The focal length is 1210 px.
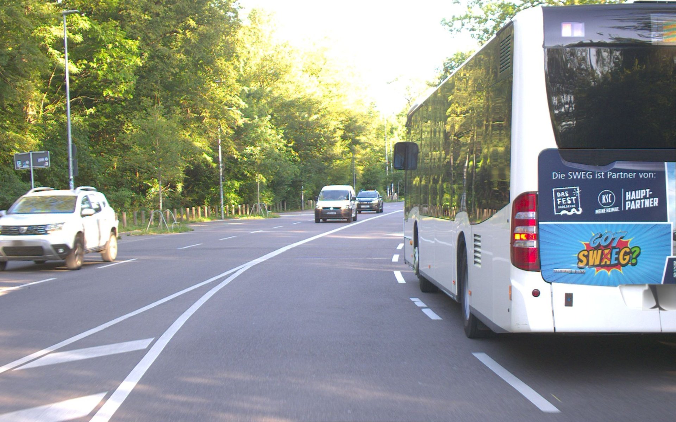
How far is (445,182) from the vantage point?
50.2ft

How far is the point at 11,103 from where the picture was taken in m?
53.2

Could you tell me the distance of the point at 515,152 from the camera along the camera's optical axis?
9626 millimetres

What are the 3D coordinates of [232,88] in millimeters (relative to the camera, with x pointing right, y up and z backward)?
(-5798, 6623, -67780)

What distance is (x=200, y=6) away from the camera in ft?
211

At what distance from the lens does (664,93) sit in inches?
322

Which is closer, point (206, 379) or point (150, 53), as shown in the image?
point (206, 379)

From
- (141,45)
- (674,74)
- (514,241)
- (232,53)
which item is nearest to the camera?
(674,74)

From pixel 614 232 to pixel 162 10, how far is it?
187 feet

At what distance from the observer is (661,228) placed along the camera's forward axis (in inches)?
323

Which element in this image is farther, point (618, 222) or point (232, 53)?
point (232, 53)

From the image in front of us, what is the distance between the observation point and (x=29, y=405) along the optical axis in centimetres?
882

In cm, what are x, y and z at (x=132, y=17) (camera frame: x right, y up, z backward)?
(-1065, 984, -6309)

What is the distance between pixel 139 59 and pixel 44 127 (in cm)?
753

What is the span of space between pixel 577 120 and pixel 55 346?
20.8 feet

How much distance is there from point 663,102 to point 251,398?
3649 mm

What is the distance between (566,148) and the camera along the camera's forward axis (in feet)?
26.9

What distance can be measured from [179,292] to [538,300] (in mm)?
11162

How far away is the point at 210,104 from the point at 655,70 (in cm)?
5658

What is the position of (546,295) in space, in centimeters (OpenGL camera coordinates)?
(145, -61, -829)

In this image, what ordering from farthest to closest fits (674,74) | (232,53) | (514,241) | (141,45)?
(232,53) → (141,45) → (514,241) → (674,74)

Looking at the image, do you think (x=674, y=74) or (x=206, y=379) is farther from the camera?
(x=206, y=379)

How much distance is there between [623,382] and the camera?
31.9 feet
